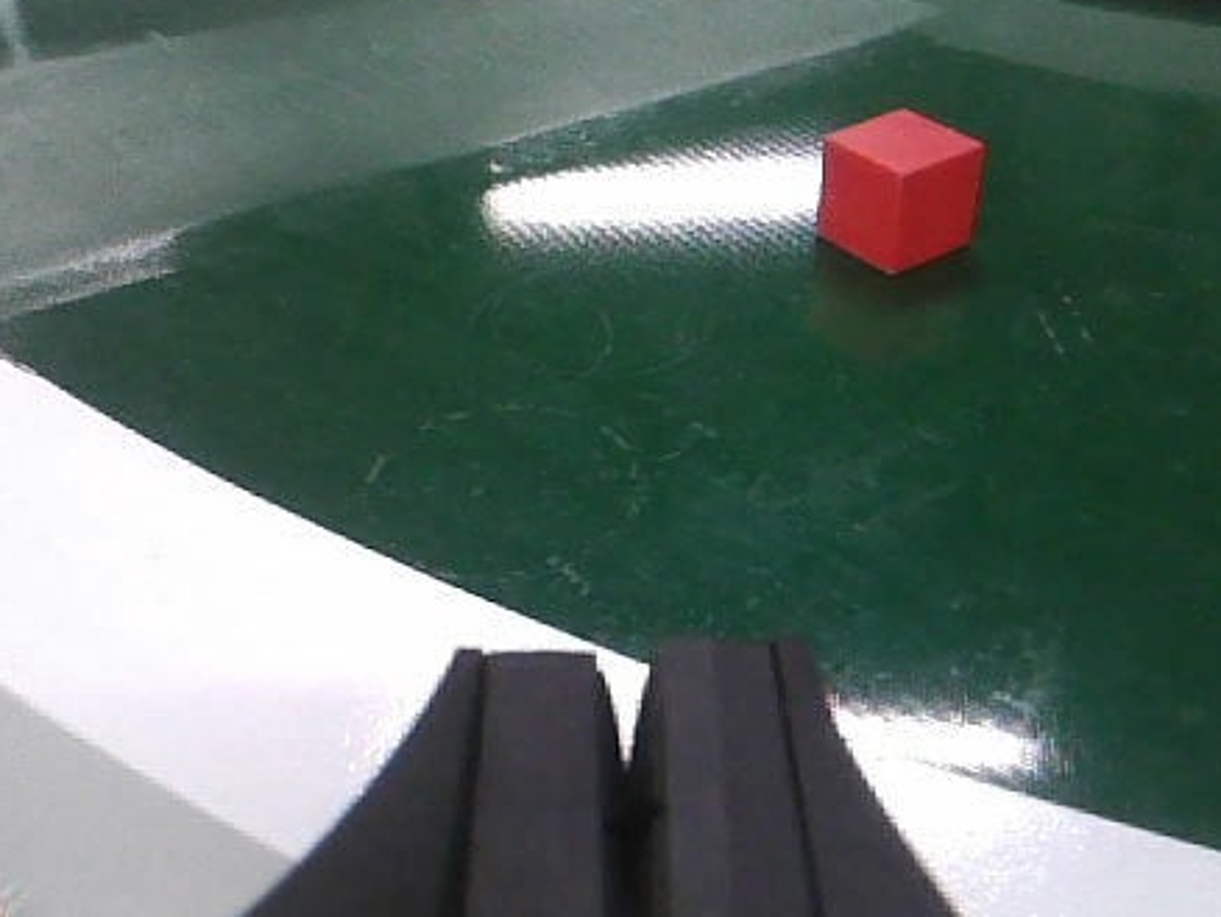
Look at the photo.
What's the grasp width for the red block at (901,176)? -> 4.7cm
